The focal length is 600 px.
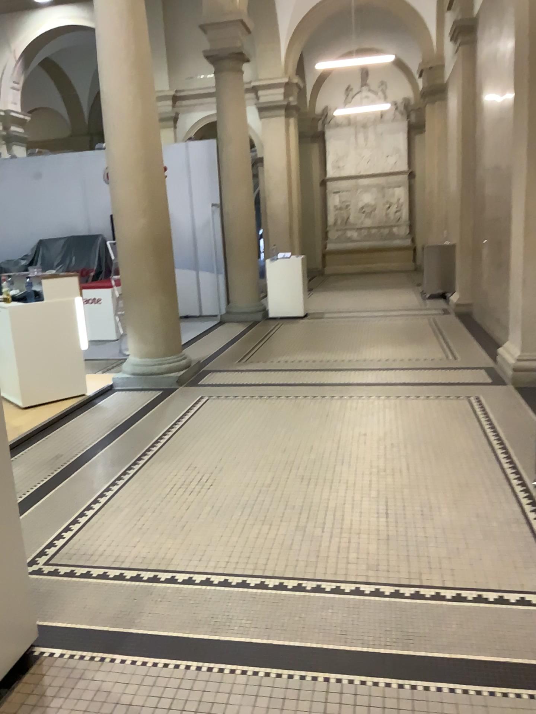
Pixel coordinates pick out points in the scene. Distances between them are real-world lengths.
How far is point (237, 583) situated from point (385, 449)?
1724 mm

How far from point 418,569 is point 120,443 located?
2.49 m

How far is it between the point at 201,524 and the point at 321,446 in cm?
125

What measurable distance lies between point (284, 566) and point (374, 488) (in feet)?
3.06

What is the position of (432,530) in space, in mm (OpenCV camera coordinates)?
(805, 878, 2887)

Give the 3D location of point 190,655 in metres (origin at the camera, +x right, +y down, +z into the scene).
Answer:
(-0.27, 1.09, 2.12)

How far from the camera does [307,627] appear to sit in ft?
7.33

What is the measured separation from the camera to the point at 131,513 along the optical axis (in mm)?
3246

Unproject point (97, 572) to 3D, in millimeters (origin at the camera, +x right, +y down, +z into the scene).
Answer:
(-759, 1001, 2672)

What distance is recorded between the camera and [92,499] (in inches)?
135

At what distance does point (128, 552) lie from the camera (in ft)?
9.29

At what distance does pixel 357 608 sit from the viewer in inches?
91.8

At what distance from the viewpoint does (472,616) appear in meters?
2.24

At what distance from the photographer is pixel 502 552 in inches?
104

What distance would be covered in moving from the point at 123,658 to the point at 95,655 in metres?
0.11

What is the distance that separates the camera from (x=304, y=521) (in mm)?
3053

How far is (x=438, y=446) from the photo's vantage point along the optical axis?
395cm
